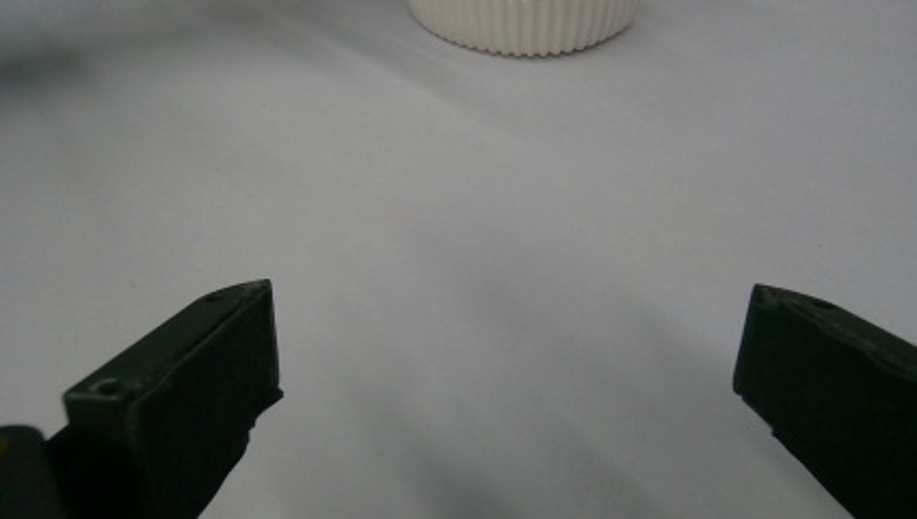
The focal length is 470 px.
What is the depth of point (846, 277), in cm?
15.5
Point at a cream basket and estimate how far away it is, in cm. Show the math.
Pixel: (520, 24)
Edges: (424, 28), (626, 28)
Apparent span = 626 - 424 = 202 px
Actual span ≈ 11.6 cm
Distance from the camera = focal length × actual span / apparent span = 470 × 11.6 / 202 = 27.0 cm
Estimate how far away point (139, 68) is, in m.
0.294
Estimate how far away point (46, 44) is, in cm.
32.7
